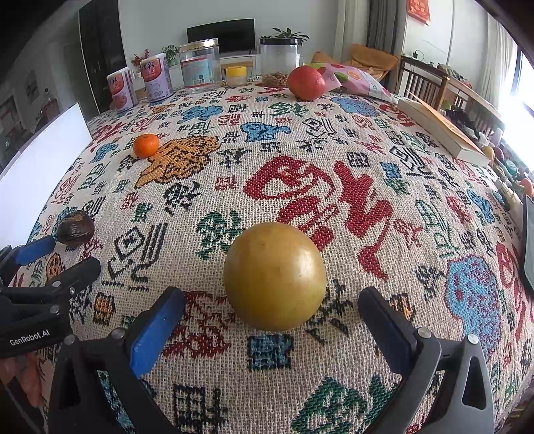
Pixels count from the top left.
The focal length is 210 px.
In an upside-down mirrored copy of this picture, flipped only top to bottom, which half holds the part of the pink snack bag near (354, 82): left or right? right
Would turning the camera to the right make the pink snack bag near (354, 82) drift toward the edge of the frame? no
